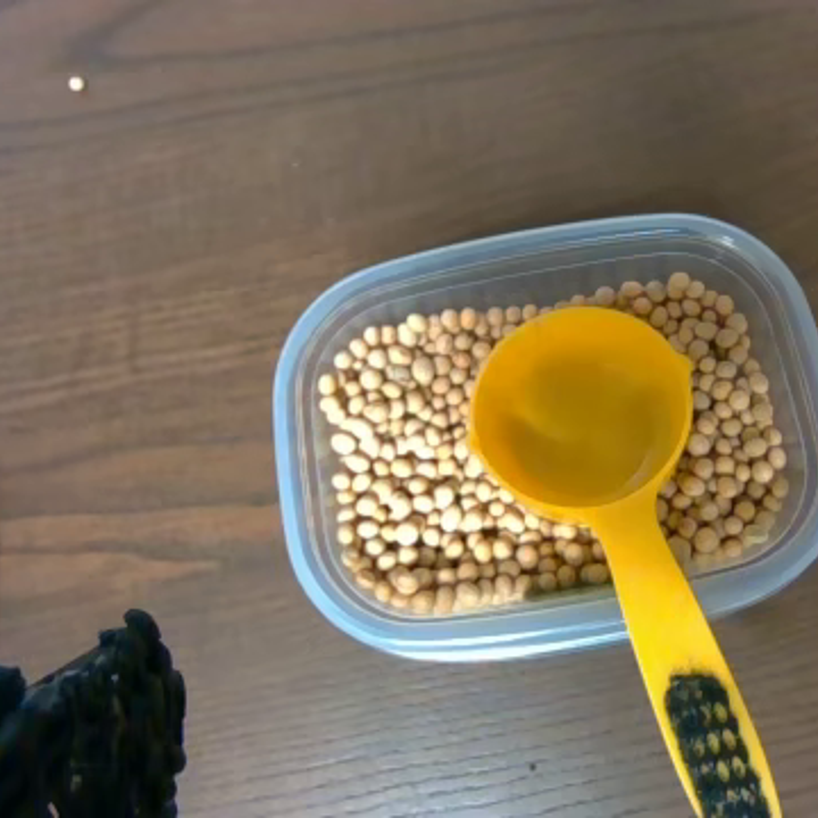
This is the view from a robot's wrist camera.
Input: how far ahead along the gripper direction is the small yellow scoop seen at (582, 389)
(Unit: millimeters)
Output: 144mm
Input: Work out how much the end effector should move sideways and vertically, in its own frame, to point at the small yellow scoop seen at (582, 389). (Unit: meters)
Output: right by 0.020m, then down by 0.022m
